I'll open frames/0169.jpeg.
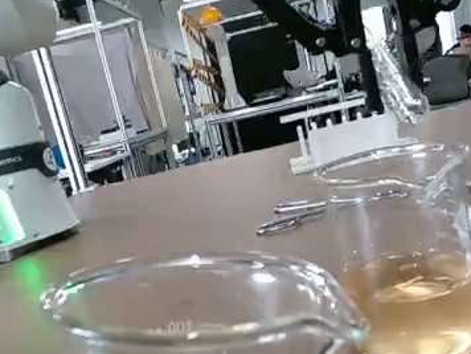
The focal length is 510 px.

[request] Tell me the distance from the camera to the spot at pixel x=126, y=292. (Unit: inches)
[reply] ~6.2 inches.
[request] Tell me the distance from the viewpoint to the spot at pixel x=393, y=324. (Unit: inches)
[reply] ~9.5 inches.
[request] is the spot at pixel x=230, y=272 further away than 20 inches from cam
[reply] No.
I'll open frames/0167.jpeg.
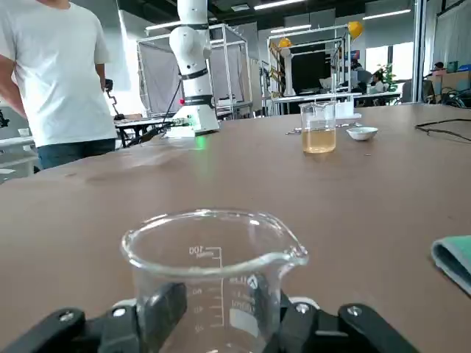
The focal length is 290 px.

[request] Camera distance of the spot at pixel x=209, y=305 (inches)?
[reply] ~4.0 inches.
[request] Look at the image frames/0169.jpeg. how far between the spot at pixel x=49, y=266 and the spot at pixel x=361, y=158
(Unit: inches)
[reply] ~18.5 inches.
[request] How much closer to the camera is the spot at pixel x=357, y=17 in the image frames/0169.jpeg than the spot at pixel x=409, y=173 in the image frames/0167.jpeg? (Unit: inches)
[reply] 4.7 inches.
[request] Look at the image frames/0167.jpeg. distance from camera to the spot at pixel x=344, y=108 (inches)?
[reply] ~45.6 inches.
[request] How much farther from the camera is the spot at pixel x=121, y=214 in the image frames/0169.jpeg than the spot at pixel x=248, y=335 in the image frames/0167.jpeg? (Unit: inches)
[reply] 30.2 inches.
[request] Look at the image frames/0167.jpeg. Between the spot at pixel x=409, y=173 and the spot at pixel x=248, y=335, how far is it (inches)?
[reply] ~15.1 inches.
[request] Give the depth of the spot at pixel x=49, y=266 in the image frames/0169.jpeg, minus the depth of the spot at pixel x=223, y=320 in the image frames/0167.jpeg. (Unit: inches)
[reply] 20.3 inches.
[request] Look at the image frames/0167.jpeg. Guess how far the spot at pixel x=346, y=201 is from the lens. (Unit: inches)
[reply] ~12.8 inches.
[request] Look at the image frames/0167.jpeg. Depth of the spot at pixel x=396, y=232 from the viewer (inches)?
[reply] ~9.7 inches.
